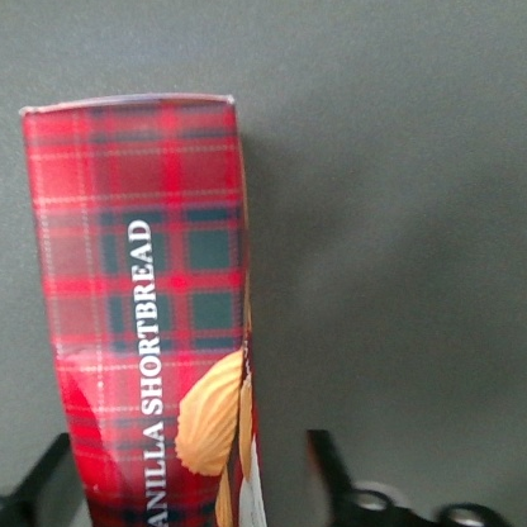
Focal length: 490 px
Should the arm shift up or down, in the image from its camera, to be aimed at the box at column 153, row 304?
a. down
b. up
b
